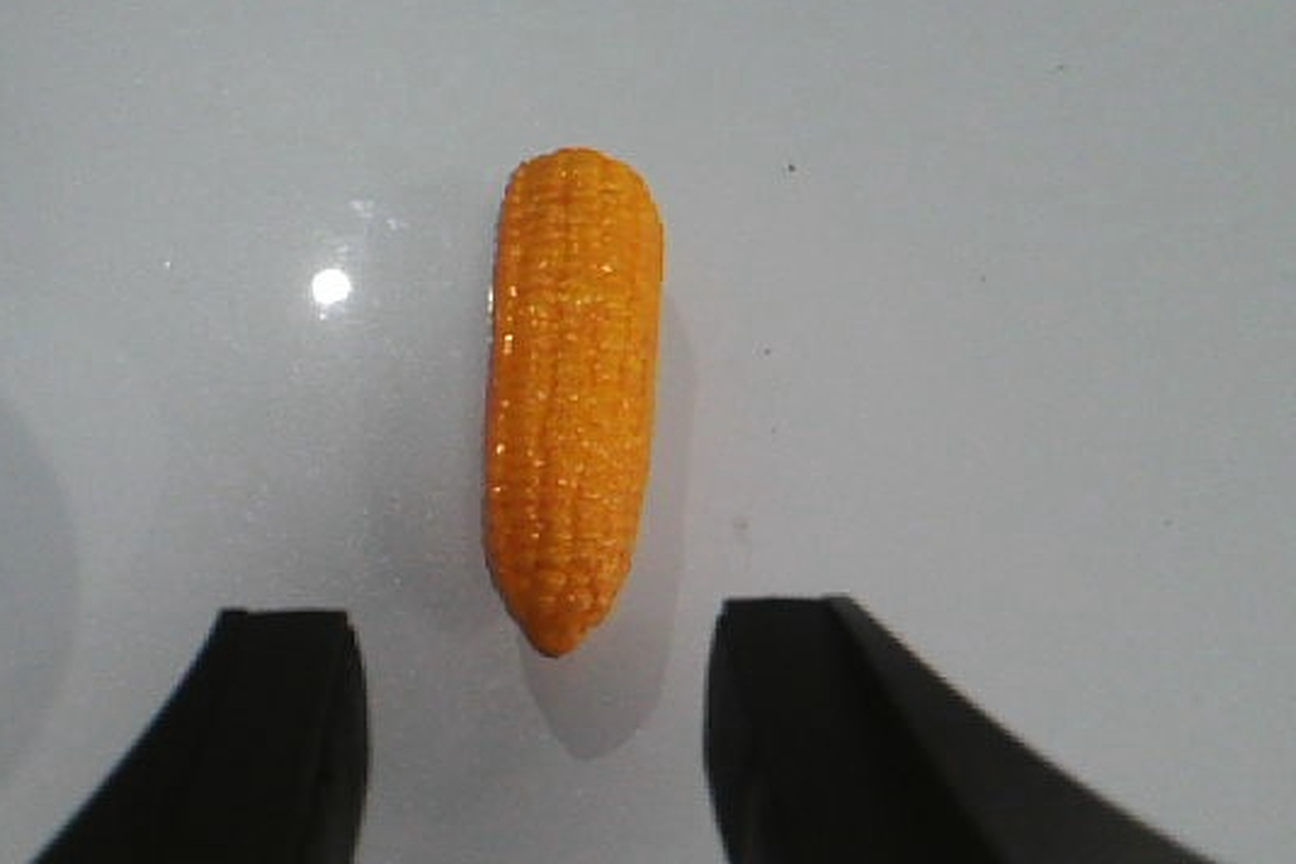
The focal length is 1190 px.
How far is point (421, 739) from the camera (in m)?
0.295
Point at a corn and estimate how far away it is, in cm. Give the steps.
Pixel: (581, 246)
Opposite edges: (555, 654), (585, 148)
Size in pixels = sqrt((585 - 555)**2 + (654 - 148)**2) = 507 px
Real size ~ 13.4 cm
Depth = focal length * real size / size in pixels = 1190 * 13.4 / 507 = 31.5 cm
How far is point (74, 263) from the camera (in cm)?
36.2
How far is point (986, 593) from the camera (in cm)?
30.5
